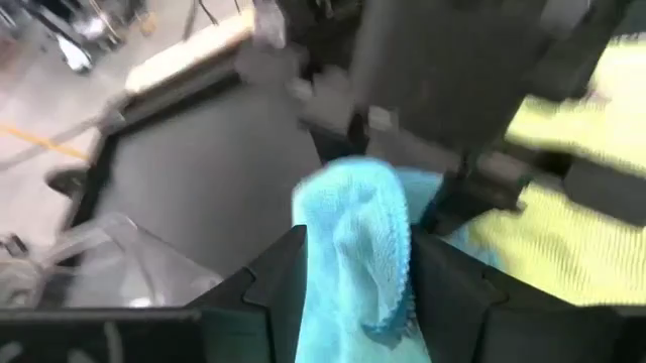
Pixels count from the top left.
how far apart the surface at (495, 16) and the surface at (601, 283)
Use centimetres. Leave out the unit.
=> 17.3
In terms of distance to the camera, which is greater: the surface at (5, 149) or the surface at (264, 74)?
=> surface at (5, 149)
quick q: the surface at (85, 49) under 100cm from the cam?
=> nope
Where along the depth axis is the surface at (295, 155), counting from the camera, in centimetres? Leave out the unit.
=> 33.4
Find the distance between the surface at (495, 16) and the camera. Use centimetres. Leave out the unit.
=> 8.0
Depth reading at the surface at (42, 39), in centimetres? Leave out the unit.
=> 368.5
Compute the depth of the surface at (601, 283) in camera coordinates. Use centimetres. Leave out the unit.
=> 17.5
